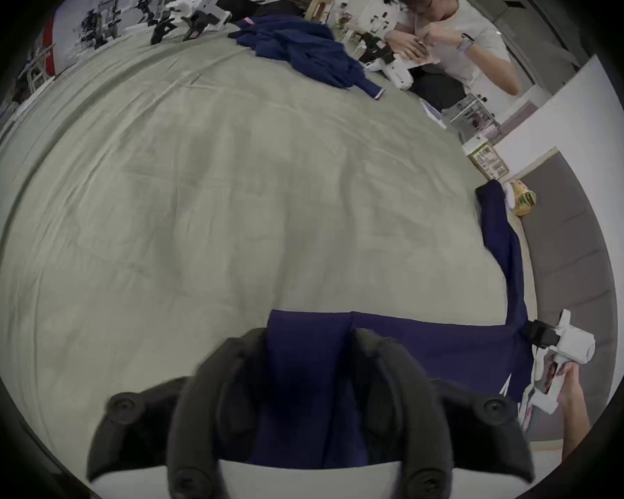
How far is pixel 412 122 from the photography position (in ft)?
1.038

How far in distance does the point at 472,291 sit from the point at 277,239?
244 millimetres

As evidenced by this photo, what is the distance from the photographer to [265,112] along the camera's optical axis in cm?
17.2

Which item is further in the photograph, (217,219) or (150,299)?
(217,219)

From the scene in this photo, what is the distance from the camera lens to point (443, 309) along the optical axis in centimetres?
16.6

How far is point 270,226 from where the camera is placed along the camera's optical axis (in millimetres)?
132

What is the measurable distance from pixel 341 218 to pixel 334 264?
3.9cm

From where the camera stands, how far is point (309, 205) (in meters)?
0.149

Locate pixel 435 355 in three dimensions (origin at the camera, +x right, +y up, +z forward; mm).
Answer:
(97, -83, 122)

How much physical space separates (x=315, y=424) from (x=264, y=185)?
6.23 inches

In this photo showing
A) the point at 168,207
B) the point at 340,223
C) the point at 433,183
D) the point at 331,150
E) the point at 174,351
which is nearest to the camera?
the point at 174,351

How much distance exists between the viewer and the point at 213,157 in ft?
0.441

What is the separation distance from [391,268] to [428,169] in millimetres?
202

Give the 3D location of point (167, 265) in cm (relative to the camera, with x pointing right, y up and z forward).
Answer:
(-8.8, -0.9, 10.0)

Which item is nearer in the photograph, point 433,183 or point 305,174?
point 305,174

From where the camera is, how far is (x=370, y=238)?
0.159 m

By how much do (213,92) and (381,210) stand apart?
22.7 cm

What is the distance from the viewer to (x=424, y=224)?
0.195m

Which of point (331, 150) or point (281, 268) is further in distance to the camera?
point (331, 150)

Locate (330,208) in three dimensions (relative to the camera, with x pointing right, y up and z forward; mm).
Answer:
(14, 32, 155)

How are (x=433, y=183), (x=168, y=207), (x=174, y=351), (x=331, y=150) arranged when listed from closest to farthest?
(x=174, y=351) → (x=168, y=207) → (x=331, y=150) → (x=433, y=183)

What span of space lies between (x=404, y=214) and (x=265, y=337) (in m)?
0.173

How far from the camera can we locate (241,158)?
0.469ft
